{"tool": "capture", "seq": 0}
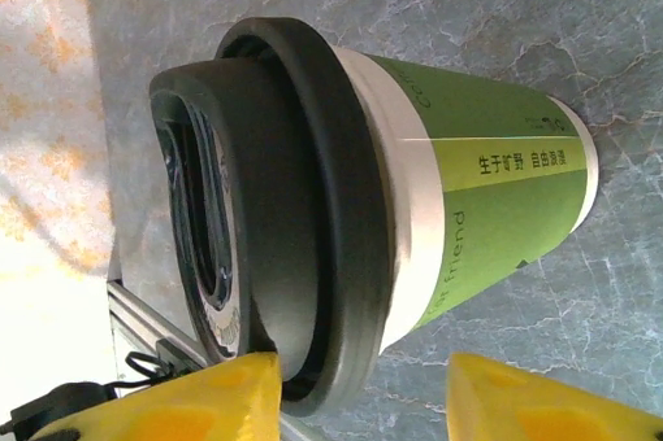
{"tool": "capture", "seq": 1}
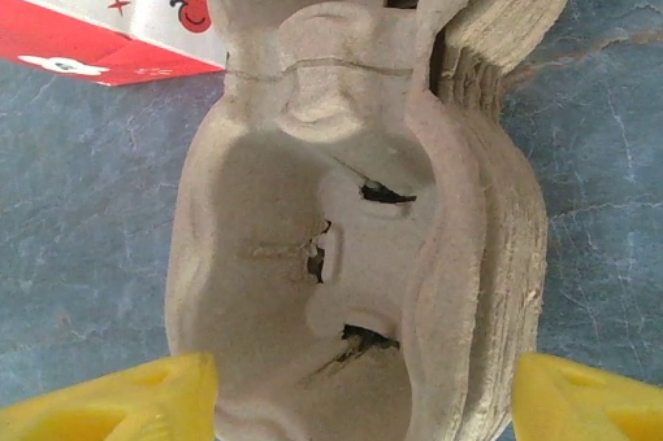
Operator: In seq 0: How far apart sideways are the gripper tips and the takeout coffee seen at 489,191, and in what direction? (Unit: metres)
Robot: right by 0.028
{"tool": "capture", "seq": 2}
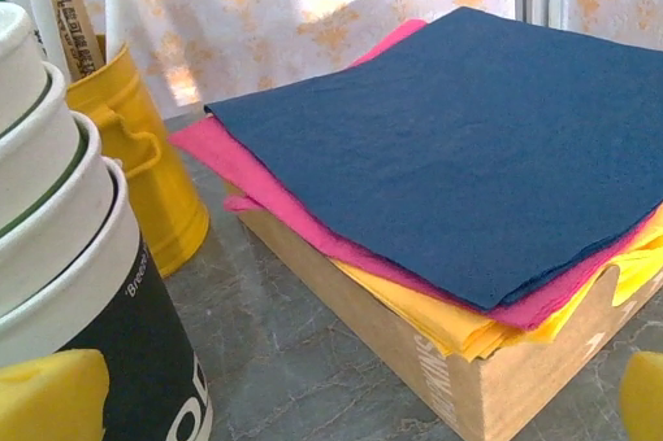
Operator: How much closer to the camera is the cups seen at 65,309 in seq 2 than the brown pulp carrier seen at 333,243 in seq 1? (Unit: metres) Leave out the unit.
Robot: 0.048
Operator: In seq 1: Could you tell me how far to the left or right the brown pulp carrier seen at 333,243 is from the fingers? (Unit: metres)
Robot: left by 0.011
